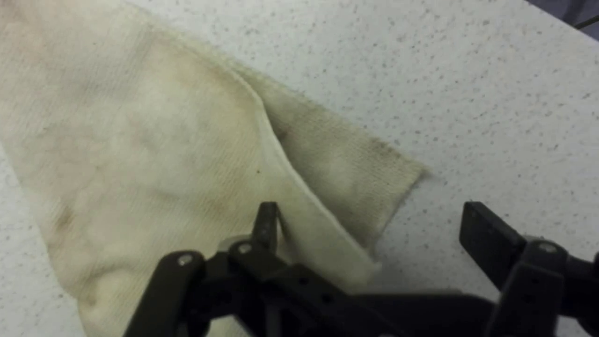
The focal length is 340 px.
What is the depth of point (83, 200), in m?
0.18
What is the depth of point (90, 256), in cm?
19.0
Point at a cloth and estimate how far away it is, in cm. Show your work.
Pixel: (157, 137)
Edge pixels: (14, 168), (421, 168)
Size in the image = 421 - 14 = 407 px
Actual size ~ 21.7 cm
Depth = focal length * actual size / size in the image = 340 * 21.7 / 407 = 18.1 cm
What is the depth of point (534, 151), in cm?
18.4
